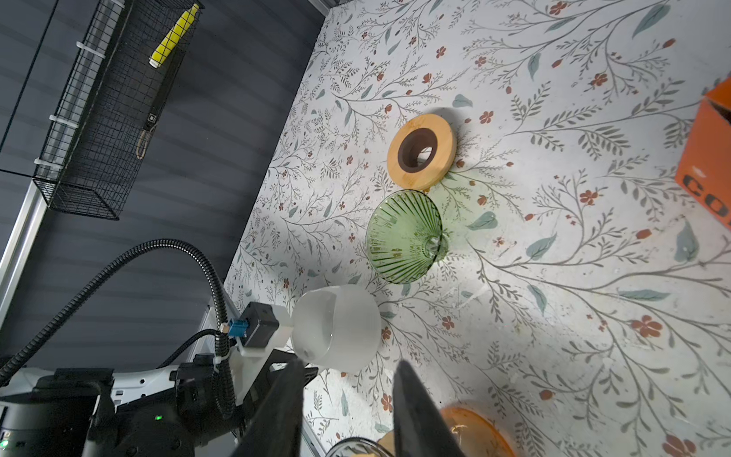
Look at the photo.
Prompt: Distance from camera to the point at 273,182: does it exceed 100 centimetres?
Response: nope

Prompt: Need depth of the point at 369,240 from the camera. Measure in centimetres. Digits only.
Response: 35.1

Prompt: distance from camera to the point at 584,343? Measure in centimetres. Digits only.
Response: 26.9

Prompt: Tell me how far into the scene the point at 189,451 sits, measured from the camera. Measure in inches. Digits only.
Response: 8.9

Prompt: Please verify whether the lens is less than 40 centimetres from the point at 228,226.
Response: nope

